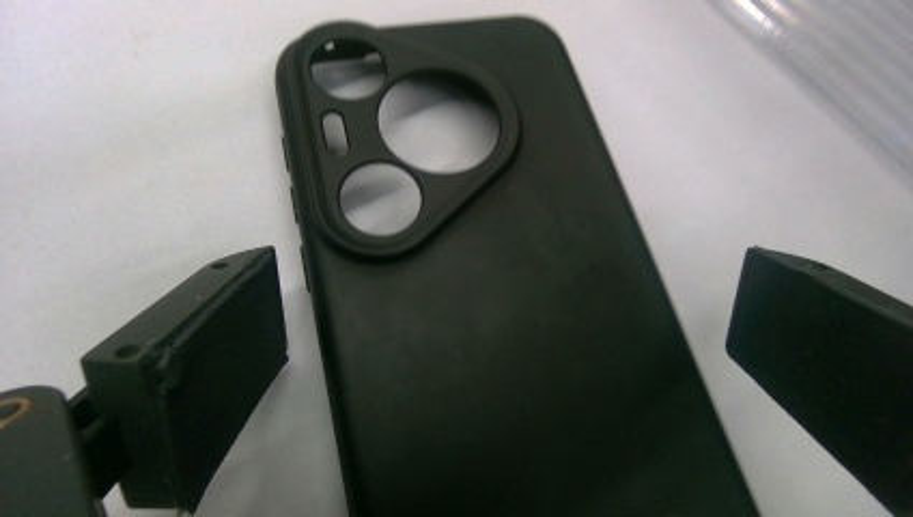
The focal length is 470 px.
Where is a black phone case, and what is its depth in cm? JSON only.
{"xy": [522, 403], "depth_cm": 9.3}
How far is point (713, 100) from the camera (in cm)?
14.1
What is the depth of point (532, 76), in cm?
12.2
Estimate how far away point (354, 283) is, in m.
0.10
